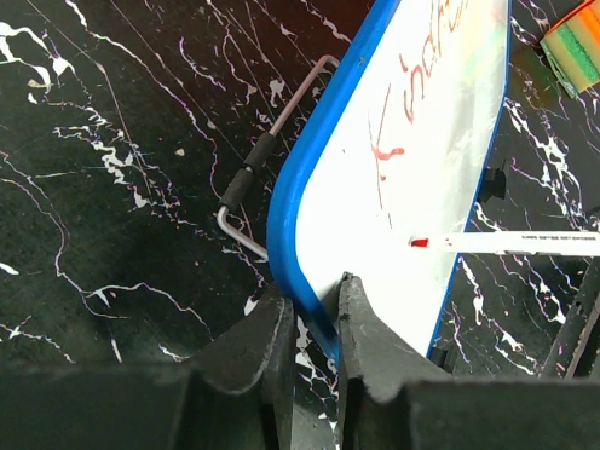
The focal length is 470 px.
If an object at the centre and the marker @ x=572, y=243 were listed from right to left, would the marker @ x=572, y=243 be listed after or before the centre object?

Before.

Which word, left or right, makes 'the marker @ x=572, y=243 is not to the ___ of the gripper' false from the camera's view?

Right.

